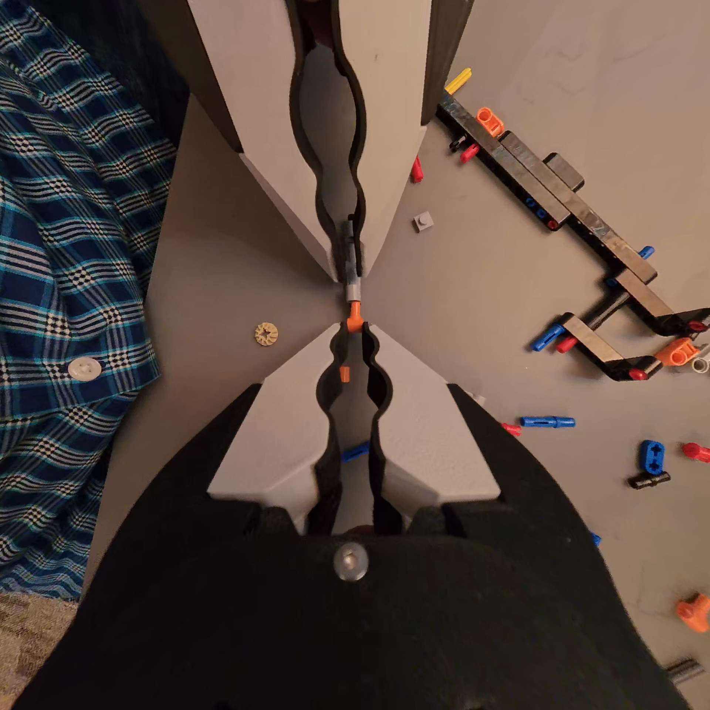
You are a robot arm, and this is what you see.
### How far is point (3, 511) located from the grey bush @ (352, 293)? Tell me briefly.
Going straight from point (3, 511) to the grey bush @ (352, 293) covers 19.0 centimeters.

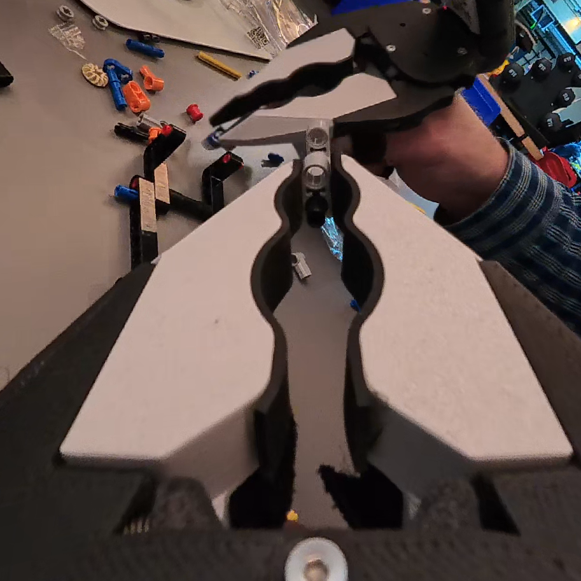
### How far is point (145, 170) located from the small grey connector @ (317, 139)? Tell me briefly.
Going straight from point (145, 170) to the small grey connector @ (317, 139) covers 12.3 centimeters.

